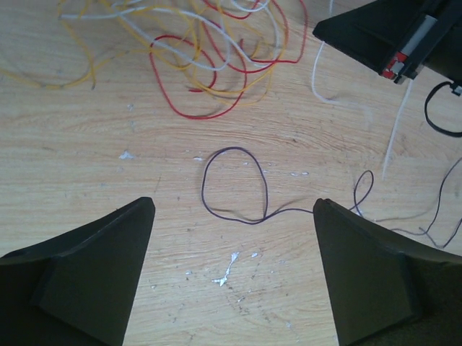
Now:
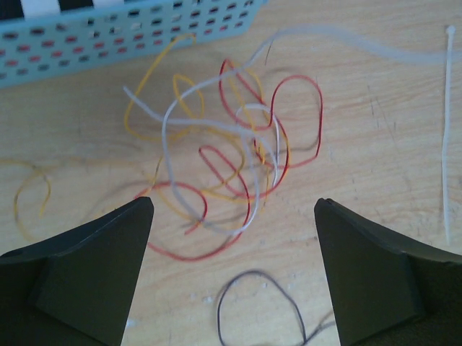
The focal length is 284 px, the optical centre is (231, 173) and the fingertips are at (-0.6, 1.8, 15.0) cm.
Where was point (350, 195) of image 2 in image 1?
[328, 117]
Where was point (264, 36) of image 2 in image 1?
out of view
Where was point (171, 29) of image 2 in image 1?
out of view
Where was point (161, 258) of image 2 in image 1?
[169, 109]
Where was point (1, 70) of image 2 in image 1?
out of view
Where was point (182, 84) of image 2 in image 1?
out of view
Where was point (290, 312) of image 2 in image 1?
[260, 191]
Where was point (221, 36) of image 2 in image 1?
out of view
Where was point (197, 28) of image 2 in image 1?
out of view
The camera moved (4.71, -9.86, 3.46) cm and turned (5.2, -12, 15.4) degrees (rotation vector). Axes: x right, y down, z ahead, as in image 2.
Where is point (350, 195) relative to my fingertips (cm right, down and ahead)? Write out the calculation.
Match in image 1: (328, 117)
Lens distortion: small
Without the rotation = (328, 117) rotated by (-5.2, 12, -15.4) degrees = (380, 105)
Disparity in y = 105 − 195 = -90 px
Pixels from centre = 105 − 173 = -68 px
Depth = (focal length × move down − pixels from centre × move ahead) / disparity = (284 × (-9.86) − (-68) × 3.46) / (-90) = (-2800.24 − (-235.28)) / (-90) = -2564.96 / (-90) = 28.5 cm
Right of the camera = (x − centre x) × depth / focal length = (350 − 231) × 28.5 / 284 = 11.9 cm
Down from the camera = (y − centre y) × depth / focal length = (195 − 173) × 28.5 / 284 = 2.2 cm
From the fingertips = (right, down, depth) − fingertips = (11.9, 2.2, 28.5) − (-0.6, 1.8, 15.0) = (12.5, 0.4, 13.5) cm
Between the fingers? no
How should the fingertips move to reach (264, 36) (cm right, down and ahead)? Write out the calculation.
Match in image 1: out of view, so can't triangulate
Depth ≈ 27.9 cm
Right of the camera ≈ 3.3 cm
Down from the camera ≈ -13.6 cm
From the fingertips = (right, down, depth) − fingertips = (3.3, -13.6, 27.9) − (-0.6, 1.8, 15.0) = (3.9, -15.4, 12.9) cm
Between the fingers? no
